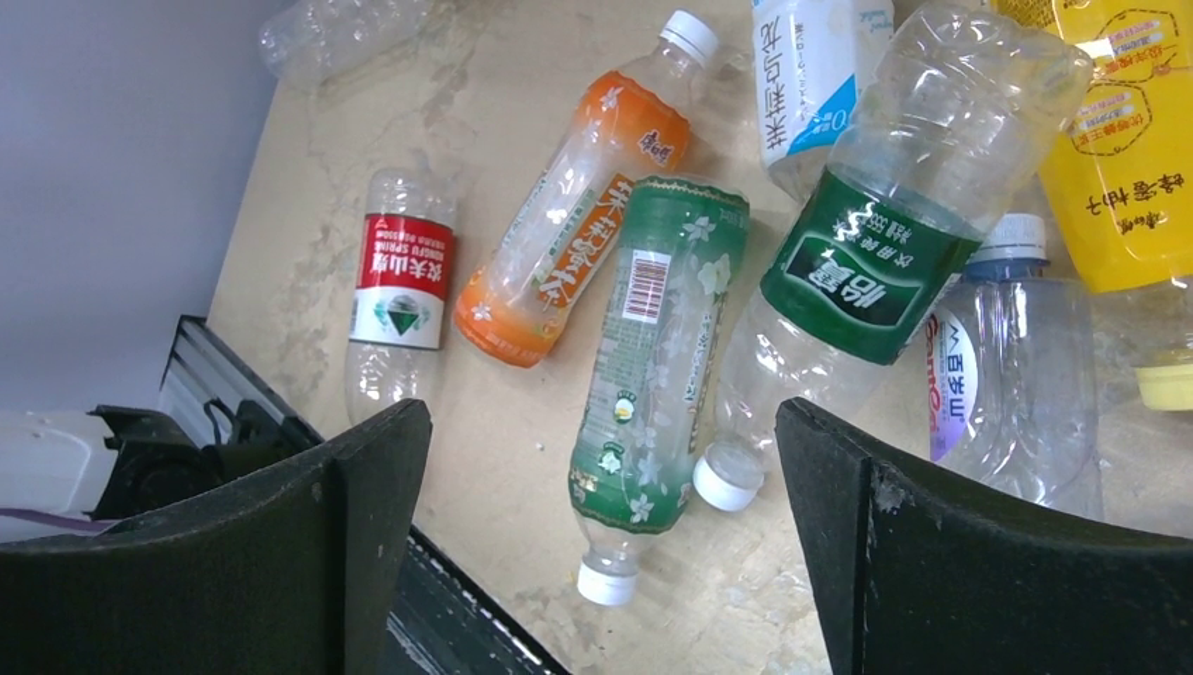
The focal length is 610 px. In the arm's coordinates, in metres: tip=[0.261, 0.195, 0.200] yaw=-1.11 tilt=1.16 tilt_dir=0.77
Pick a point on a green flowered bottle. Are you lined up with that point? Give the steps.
Green flowered bottle: pixel (656, 352)
Spot straight below the gripper: (822, 429)
Gap right in the image ≈ -0.059 m
Gap up in the image ≈ 0.036 m
Image right, in the arm's axes = (cos(yaw), sin(yaw)) = (cos(-1.11), sin(-1.11)) = (0.445, -0.896)
Image up, in the arm's axes = (-sin(yaw), cos(yaw)) = (0.896, 0.445)
Move = gap right * image right + gap up * image up = -0.059 * (0.445, -0.896) + 0.036 * (0.896, 0.445) = (0.006, 0.069) m
Target = tip + move = (0.261, 0.195) + (0.006, 0.069) = (0.267, 0.264) m
Length of the move = sqrt(0.006^2 + 0.069^2) = 0.069 m
Lined up (within 0.02 m)? 0.069 >= 0.02, so no
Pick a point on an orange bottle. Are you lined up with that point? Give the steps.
Orange bottle: pixel (591, 211)
Spot straight below the gripper: (822, 429)
Gap right in the image ≈ -0.101 m
Gap up in the image ≈ 0.118 m
Image right, in the arm's axes = (cos(yaw), sin(yaw)) = (cos(-1.11), sin(-1.11)) = (0.445, -0.896)
Image up, in the arm's axes = (-sin(yaw), cos(yaw)) = (0.896, 0.445)
Move = gap right * image right + gap up * image up = -0.101 * (0.445, -0.896) + 0.118 * (0.896, 0.445) = (0.061, 0.143) m
Target = tip + move = (0.261, 0.195) + (0.061, 0.143) = (0.322, 0.338) m
Length of the move = sqrt(0.061^2 + 0.143^2) = 0.155 m
Lined up (within 0.02 m)? 0.155 >= 0.02, so no
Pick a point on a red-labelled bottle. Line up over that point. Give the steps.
Red-labelled bottle: pixel (398, 288)
Spot straight below the gripper: (822, 429)
Gap right in the image ≈ -0.263 m
Gap up in the image ≈ 0.098 m
Image right, in the arm's axes = (cos(yaw), sin(yaw)) = (cos(-1.11), sin(-1.11)) = (0.445, -0.896)
Image up, in the arm's axes = (-sin(yaw), cos(yaw)) = (0.896, 0.445)
Move = gap right * image right + gap up * image up = -0.263 * (0.445, -0.896) + 0.098 * (0.896, 0.445) = (-0.029, 0.279) m
Target = tip + move = (0.261, 0.195) + (-0.029, 0.279) = (0.232, 0.474) m
Length of the move = sqrt((-0.029)^2 + 0.279^2) = 0.281 m
Lined up before the move (within 0.02 m)? 0.281 >= 0.02, so no
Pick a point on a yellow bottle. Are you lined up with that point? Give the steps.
Yellow bottle: pixel (1126, 127)
Spot straight below the gripper: (822, 429)
Gap right in the image ≈ 0.124 m
Gap up in the image ≈ 0.096 m
Image right, in the arm's axes = (cos(yaw), sin(yaw)) = (cos(-1.11), sin(-1.11)) = (0.445, -0.896)
Image up, in the arm's axes = (-sin(yaw), cos(yaw)) = (0.896, 0.445)
Move = gap right * image right + gap up * image up = 0.124 * (0.445, -0.896) + 0.096 * (0.896, 0.445) = (0.141, -0.068) m
Target = tip + move = (0.261, 0.195) + (0.141, -0.068) = (0.402, 0.127) m
Length of the move = sqrt(0.141^2 + (-0.068)^2) = 0.157 m
Lined up (within 0.02 m)? 0.157 >= 0.02, so no
